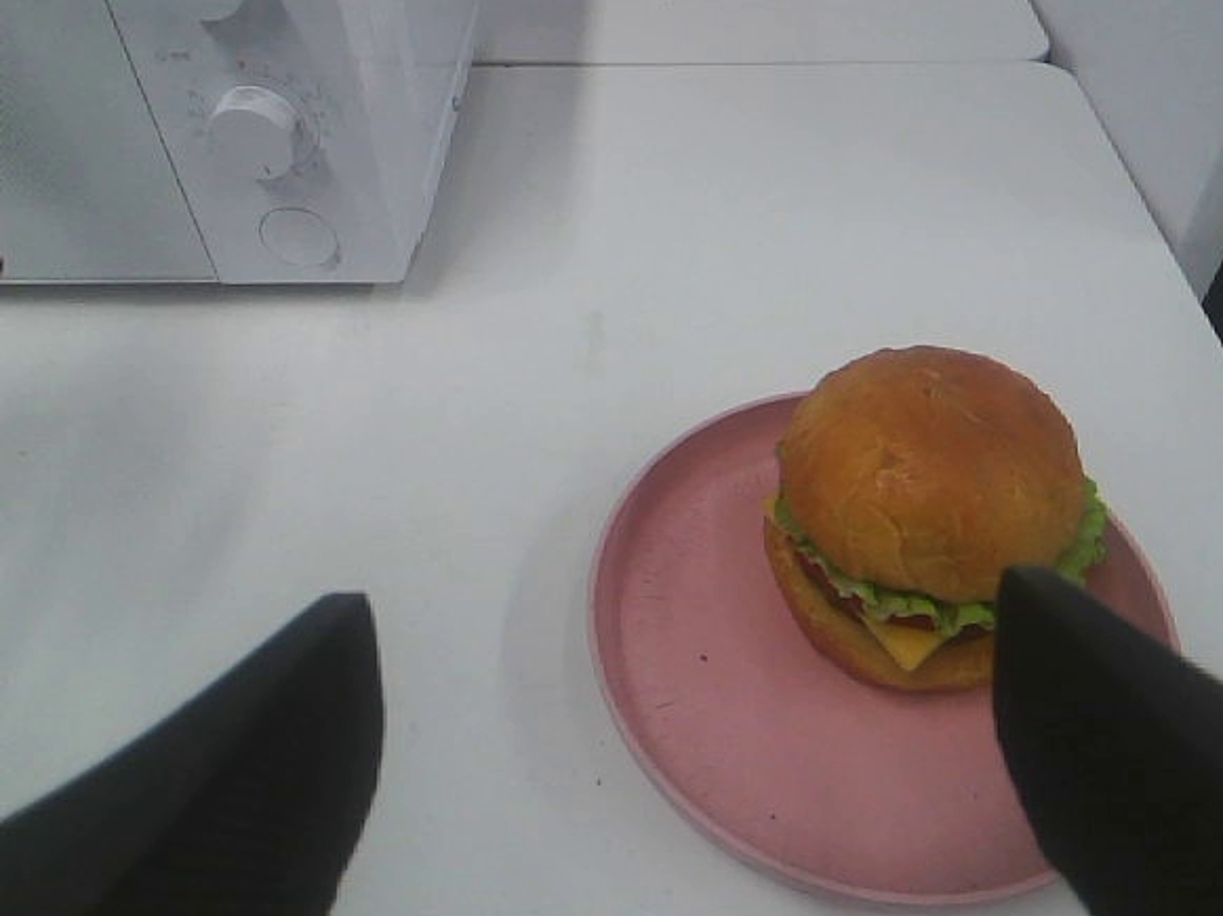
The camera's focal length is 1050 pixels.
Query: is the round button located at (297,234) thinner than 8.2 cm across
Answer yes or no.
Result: Yes
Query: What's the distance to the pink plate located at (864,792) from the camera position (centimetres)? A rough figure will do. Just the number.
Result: 36
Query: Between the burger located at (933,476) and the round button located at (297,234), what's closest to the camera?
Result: burger
